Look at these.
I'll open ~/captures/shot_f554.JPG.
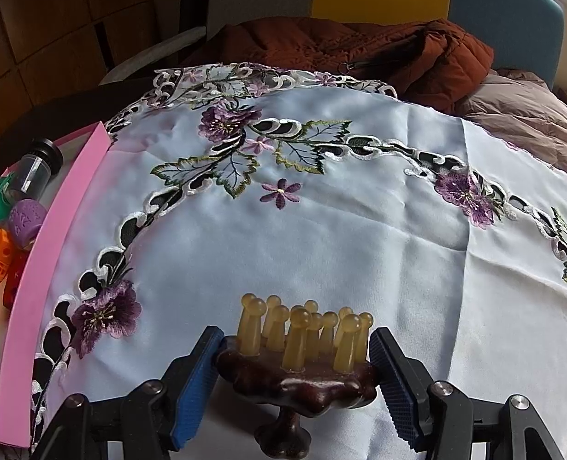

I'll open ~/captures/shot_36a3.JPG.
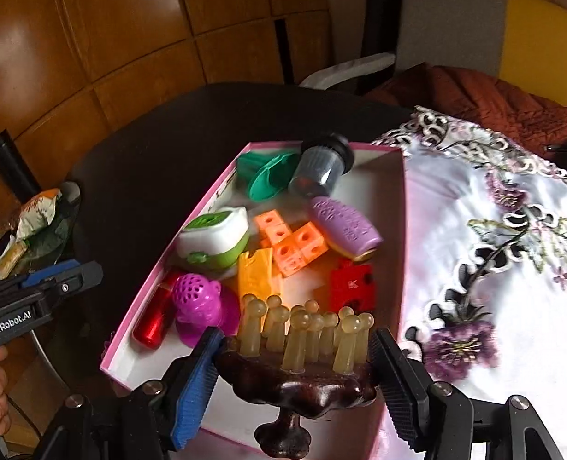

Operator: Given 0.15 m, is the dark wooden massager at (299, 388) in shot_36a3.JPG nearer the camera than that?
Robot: Yes.
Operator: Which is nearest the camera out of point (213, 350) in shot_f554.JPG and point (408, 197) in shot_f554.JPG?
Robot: Point (213, 350) in shot_f554.JPG.
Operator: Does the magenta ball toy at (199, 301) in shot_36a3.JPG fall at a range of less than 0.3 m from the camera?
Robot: Yes.
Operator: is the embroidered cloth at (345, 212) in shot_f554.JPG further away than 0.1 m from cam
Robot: Yes.
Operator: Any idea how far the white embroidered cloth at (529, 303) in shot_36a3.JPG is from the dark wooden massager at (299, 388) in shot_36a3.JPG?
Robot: 0.215 m.
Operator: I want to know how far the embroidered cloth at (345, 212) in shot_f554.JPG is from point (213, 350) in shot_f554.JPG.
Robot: 0.124 m.
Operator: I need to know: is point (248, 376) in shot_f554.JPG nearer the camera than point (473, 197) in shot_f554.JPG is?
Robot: Yes.
